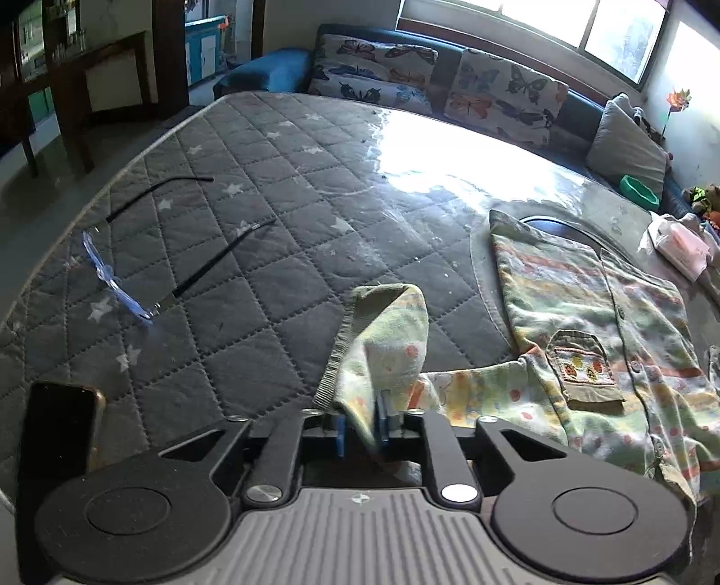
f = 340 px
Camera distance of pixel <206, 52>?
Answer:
It's roughly 212.0 cm from the lens.
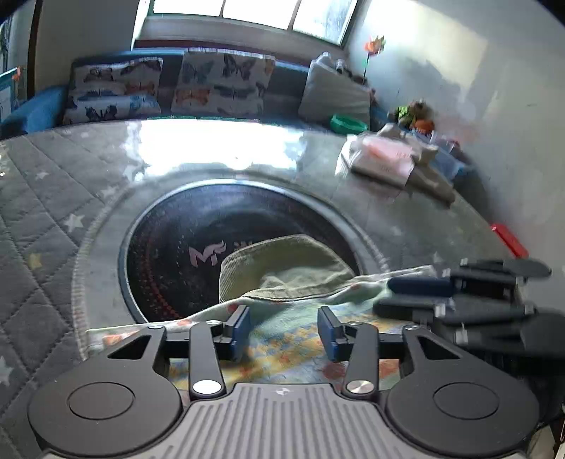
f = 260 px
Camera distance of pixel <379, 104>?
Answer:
It's roughly 201.7 cm from the lens.
